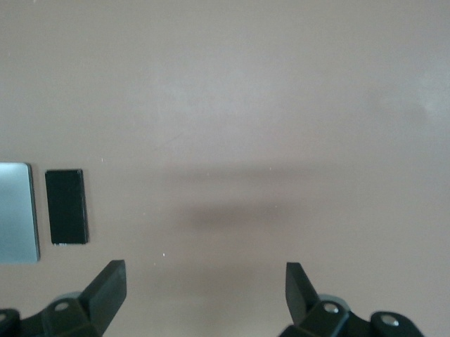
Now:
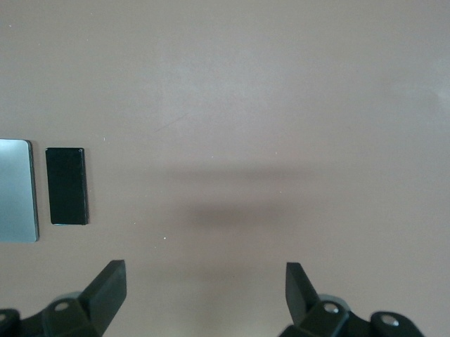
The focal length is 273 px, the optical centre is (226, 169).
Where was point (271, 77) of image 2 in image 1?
[263, 96]
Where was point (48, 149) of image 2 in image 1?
[47, 171]
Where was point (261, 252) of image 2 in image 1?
[258, 265]
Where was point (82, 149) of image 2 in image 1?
[81, 171]
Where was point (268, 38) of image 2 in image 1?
[258, 58]
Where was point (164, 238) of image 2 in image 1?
[163, 255]
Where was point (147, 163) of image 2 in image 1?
[144, 182]
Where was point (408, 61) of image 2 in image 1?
[394, 76]
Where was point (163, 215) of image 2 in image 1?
[161, 232]
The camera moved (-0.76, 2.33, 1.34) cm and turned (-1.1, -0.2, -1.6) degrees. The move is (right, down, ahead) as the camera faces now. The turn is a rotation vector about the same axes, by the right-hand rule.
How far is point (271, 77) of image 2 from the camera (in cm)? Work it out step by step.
Match in image 1: (263, 96)
Lens distortion: small
Without the rotation = (263, 96) rotated by (1.1, 0.2, 1.6) degrees = (266, 91)
Shift in y = 91 − 77 = 14 px
Pixels from centre = 91 − 169 = -78 px
Depth = (focal length × move down − pixels from centre × move ahead) ÷ shift = (273 × 2.33 − (-78) × 1.34) ÷ 14 = (636.09 − (-104.52)) ÷ 14 = 740.61 ÷ 14 = 52.9 cm
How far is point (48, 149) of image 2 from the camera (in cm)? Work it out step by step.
Match in image 1: (47, 171)
Lens distortion: small
Without the rotation = (47, 171) rotated by (1.1, 0.2, 1.6) degrees = (48, 161)
Shift in y = 161 − 149 = 12 px
Pixels from centre = 161 − 169 = -8 px
Depth = (focal length × move down − pixels from centre × move ahead) ÷ shift = (273 × 2.33 − (-8) × 1.34) ÷ 12 = (636.09 − (-10.72)) ÷ 12 = 646.81 ÷ 12 = 53.9 cm
